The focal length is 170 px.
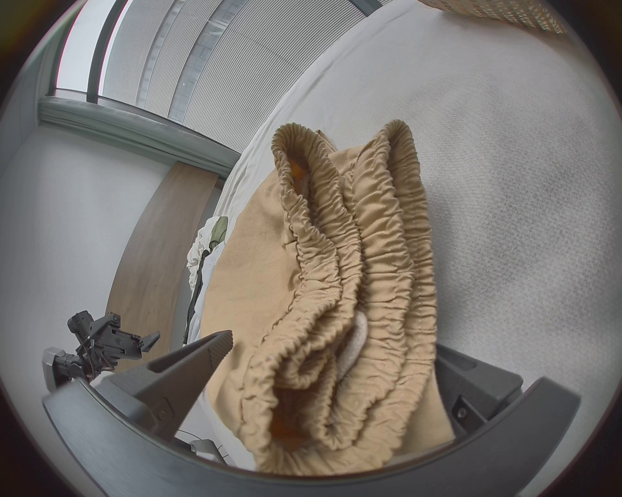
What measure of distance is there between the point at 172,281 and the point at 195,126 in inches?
45.94

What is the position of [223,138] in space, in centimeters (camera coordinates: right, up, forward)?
(-69.8, 88.7, 110.5)

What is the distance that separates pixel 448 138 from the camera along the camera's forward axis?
0.06m

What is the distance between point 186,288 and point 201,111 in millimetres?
1242

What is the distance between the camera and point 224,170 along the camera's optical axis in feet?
3.99

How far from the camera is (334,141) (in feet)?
0.50

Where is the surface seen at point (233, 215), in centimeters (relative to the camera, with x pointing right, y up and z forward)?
(-22.8, 10.0, 46.9)

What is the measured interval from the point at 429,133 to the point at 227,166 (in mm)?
1467

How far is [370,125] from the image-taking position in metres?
0.12

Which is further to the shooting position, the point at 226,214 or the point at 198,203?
the point at 198,203

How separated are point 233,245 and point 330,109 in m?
0.21

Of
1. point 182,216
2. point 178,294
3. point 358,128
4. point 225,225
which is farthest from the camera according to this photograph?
point 182,216

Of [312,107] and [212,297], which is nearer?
[212,297]

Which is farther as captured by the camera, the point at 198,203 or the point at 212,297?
the point at 198,203

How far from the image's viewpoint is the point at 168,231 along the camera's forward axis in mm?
863

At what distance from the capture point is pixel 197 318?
0.38 meters

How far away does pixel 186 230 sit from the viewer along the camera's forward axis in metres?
0.94

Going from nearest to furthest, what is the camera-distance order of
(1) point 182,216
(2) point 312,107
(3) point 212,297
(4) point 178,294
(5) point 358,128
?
(5) point 358,128, (3) point 212,297, (2) point 312,107, (4) point 178,294, (1) point 182,216

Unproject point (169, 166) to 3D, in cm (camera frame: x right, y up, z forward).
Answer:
(-119.4, 70.7, 107.8)

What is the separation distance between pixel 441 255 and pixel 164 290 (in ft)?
3.67

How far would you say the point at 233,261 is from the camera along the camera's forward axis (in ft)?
0.53

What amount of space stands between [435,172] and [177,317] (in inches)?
43.59

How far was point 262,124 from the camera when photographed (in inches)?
40.82
